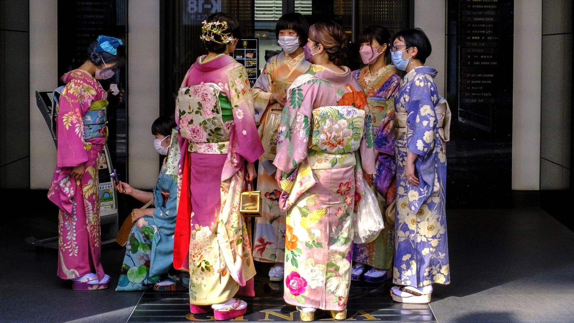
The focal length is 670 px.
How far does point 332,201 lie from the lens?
3.76m

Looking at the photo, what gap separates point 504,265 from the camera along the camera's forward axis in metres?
5.04

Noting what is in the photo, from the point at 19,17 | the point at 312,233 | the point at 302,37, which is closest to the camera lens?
the point at 312,233

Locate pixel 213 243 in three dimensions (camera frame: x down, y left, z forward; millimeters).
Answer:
(467, 420, 3846)

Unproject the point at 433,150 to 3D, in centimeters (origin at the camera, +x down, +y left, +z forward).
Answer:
(-7, -91, 415)

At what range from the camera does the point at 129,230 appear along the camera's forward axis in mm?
4500

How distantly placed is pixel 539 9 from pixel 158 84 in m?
4.02

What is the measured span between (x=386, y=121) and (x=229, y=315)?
5.51 ft

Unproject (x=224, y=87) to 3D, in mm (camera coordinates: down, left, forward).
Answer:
(-418, 355, 3787)

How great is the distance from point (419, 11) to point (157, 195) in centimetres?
377

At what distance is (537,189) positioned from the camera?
7188 mm

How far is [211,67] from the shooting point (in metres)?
3.83

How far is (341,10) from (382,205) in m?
2.85

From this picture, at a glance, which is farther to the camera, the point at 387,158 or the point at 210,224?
the point at 387,158

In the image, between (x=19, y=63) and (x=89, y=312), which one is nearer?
(x=89, y=312)

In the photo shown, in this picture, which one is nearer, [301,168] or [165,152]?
[301,168]

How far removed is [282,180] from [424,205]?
0.96 meters

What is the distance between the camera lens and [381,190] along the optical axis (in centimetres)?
466

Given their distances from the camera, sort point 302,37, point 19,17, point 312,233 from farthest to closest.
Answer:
point 19,17
point 302,37
point 312,233

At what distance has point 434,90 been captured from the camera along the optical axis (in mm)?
4125

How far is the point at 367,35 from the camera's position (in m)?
4.77

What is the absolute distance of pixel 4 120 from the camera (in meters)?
6.32

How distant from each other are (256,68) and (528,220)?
10.1ft
